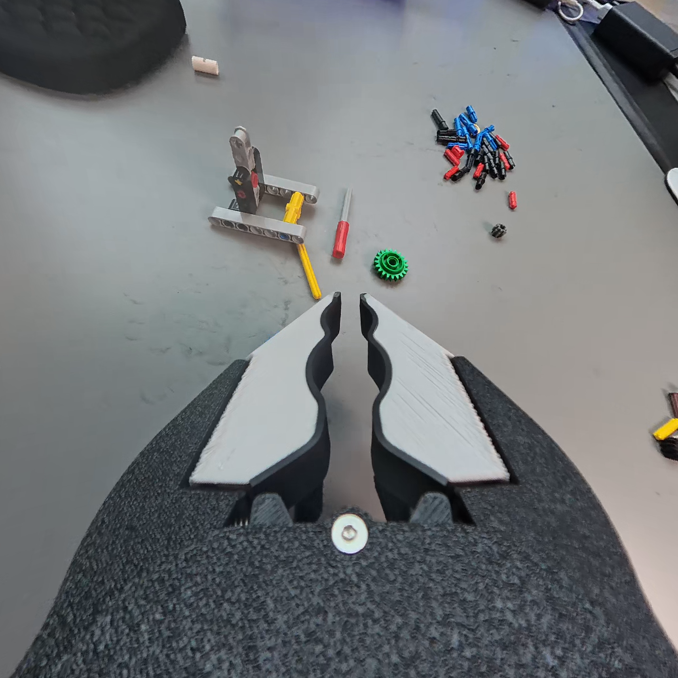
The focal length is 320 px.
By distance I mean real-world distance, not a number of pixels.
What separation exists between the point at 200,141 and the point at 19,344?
0.494 feet

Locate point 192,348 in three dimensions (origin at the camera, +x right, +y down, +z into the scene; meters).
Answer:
(-0.071, 0.004, 0.160)

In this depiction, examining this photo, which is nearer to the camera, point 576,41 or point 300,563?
point 300,563

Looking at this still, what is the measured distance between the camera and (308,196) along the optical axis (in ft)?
0.642

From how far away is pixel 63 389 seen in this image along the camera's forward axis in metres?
0.144

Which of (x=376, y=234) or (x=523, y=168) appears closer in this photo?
(x=376, y=234)

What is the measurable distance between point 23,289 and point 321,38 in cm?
29.4

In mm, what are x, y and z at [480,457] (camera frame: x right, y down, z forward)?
(30, 25, 67)

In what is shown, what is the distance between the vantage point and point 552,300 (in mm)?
213

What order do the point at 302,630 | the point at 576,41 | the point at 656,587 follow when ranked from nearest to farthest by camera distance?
1. the point at 302,630
2. the point at 656,587
3. the point at 576,41

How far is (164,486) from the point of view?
65 mm

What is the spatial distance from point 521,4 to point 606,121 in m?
0.207

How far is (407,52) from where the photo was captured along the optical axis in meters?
0.286

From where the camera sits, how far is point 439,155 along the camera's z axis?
24.4 centimetres

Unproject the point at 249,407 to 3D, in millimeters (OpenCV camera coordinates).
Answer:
(-22, 17, 81)

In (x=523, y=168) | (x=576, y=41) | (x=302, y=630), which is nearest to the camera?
(x=302, y=630)

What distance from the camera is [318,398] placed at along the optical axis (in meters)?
0.083

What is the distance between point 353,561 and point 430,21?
0.459m

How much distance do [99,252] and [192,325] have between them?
0.062 m

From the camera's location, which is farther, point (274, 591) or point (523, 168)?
point (523, 168)

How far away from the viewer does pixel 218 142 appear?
208 mm

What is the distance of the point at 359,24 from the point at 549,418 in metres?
0.370

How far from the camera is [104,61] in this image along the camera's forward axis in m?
0.194
